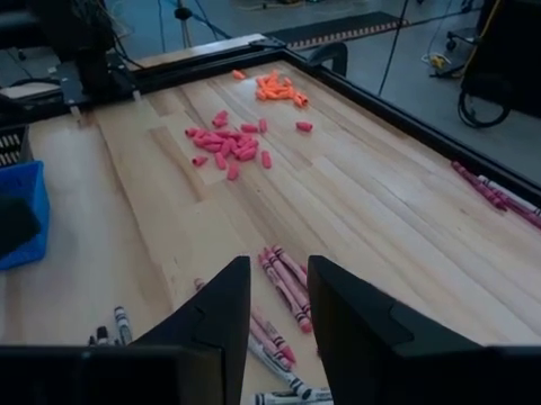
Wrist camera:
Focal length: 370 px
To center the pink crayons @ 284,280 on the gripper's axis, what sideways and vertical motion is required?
24 mm right, then 127 mm down
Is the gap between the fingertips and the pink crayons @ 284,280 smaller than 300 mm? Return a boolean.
True
